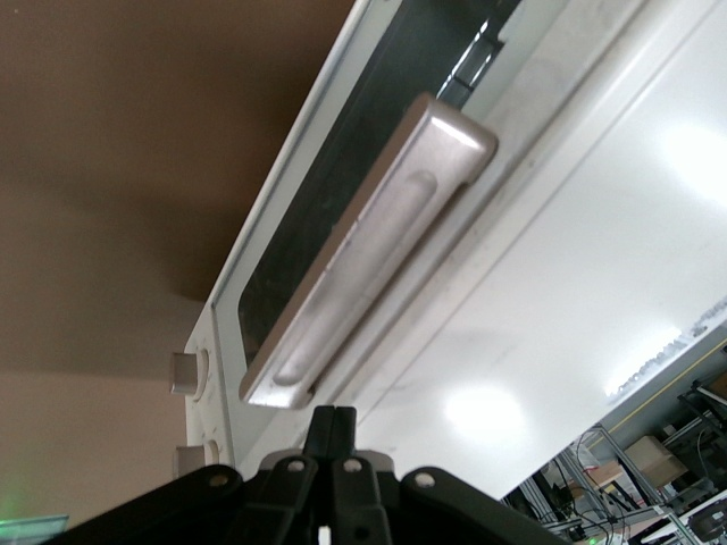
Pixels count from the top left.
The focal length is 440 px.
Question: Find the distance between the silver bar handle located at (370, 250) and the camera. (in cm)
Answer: The depth is 14.1 cm.

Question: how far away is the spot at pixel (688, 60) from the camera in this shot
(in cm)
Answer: 11.2 cm or so.

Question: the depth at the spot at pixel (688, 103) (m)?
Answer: About 0.121 m.

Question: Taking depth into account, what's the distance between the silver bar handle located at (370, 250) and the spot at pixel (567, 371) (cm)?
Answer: Close to 13.1 cm.

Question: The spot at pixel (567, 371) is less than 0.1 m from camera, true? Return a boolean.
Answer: false

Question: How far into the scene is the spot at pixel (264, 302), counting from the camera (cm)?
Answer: Close to 26.1 cm.

